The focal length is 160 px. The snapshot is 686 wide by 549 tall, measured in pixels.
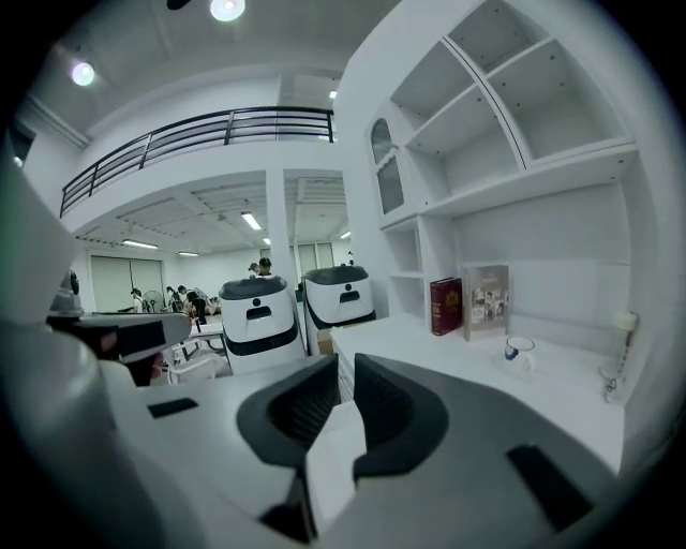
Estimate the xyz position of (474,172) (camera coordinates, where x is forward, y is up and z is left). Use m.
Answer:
(0.530, 0.441, -0.564)

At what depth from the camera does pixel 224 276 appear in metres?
4.518

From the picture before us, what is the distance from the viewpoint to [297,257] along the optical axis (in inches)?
172.19

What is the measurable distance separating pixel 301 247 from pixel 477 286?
4333mm

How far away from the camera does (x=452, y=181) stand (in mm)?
646

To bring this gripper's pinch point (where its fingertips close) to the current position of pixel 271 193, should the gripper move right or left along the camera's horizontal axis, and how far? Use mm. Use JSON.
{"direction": "left", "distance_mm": 916}

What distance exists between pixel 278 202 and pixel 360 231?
1.094 meters

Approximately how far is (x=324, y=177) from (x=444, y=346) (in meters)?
2.501

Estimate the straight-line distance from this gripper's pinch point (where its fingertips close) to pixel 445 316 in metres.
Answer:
0.674

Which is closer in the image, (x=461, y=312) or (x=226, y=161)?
(x=461, y=312)

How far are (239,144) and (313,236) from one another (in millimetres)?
2836

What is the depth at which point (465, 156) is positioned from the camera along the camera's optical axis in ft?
1.770

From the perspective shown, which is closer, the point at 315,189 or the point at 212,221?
the point at 315,189

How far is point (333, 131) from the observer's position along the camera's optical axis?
2.231m

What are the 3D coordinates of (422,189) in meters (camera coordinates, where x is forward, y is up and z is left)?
(0.624, 0.365, -0.339)

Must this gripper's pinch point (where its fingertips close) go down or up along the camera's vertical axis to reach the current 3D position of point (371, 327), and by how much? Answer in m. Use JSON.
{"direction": "down", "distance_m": 0.237}

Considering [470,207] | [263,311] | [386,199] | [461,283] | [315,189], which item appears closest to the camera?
[470,207]

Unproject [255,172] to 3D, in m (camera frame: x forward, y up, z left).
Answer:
(1.744, 1.302, 1.160)

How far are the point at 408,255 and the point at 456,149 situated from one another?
62.7cm

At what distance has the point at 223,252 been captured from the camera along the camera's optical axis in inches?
176.11

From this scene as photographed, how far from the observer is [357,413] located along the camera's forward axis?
394mm

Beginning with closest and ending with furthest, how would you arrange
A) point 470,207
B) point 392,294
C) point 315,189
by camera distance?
1. point 470,207
2. point 392,294
3. point 315,189

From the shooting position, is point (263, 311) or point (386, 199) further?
point (263, 311)

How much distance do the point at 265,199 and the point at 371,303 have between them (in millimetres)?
3103

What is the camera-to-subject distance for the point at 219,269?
4451 mm

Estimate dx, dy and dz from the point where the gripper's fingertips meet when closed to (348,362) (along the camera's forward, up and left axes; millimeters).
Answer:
(437, -274, -20)

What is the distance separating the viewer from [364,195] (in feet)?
5.149
